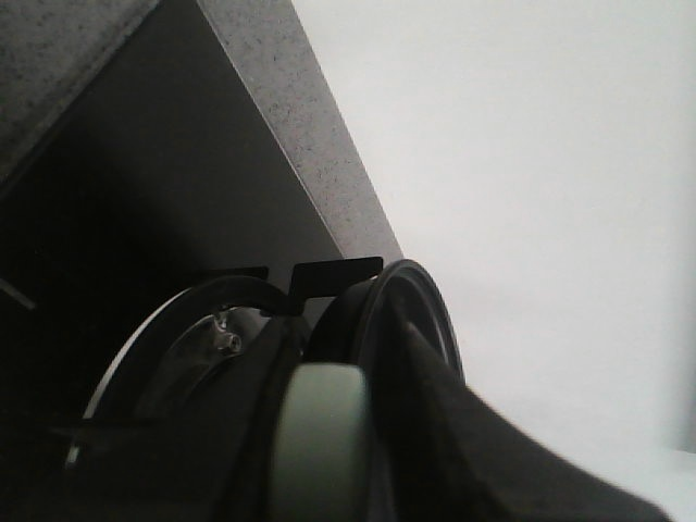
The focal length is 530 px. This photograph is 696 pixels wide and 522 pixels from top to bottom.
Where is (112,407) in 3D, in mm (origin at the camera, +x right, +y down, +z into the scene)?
(-75, 54, 171)

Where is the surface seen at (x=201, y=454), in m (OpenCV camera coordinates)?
(-0.018, 0.027, 0.066)

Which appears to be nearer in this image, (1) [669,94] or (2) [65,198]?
(2) [65,198]

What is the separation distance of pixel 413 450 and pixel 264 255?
0.209 meters

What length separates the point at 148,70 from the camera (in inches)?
8.66

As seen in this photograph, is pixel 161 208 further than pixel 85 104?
Yes

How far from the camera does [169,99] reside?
0.230 meters

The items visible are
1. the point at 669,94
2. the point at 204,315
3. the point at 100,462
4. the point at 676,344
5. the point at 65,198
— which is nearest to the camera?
the point at 100,462

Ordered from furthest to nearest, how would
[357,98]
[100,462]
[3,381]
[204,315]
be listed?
[357,98] → [204,315] → [3,381] → [100,462]

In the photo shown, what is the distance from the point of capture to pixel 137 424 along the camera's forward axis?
0.146 meters

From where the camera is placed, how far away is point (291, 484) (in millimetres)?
82

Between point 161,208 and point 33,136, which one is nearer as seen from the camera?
point 33,136

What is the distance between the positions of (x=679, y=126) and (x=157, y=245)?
1.089ft

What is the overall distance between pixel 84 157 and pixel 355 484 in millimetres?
154

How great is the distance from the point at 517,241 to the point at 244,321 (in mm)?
307

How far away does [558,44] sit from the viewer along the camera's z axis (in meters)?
0.328

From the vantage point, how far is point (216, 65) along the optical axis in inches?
10.44

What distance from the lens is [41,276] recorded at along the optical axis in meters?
0.167

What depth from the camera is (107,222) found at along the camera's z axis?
0.192 m

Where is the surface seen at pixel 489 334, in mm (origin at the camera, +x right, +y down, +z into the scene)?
(159, 110, 603)

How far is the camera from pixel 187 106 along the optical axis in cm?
24.1

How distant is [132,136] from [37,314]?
0.077 m

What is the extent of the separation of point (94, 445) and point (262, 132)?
188 mm
